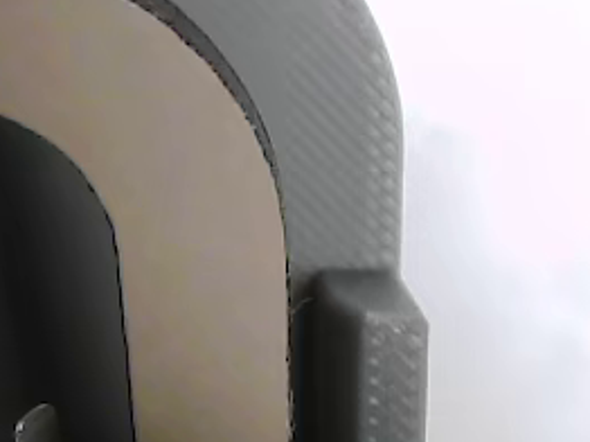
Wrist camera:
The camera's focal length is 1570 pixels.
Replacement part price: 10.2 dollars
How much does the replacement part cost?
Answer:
10.2 dollars
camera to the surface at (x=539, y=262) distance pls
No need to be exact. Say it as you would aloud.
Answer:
Twenty-two centimetres
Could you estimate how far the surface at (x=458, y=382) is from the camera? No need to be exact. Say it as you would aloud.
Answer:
Twenty-two centimetres
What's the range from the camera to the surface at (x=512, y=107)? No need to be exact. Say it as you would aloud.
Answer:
Twenty-one centimetres
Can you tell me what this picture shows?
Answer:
It's a close-up of a grey textured plastic part with a rounded corner, next to a curved beige band with dark edges, against a bright white background.
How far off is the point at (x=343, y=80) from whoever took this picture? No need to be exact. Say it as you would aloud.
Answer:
Sixteen centimetres
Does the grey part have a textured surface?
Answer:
Yes, it's textured.
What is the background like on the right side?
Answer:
Plain and bright white.
